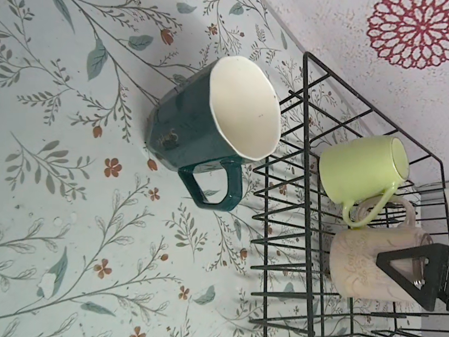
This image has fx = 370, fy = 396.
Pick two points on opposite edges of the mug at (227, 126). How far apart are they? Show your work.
Real size ≈ 11.1 cm
Edges: (176, 171), (272, 88)
Size in the image = √((272 − 176)² + (171 − 88)²) = 127 px
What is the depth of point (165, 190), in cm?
36.1
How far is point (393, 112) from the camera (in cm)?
76.2
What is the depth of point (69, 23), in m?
0.32
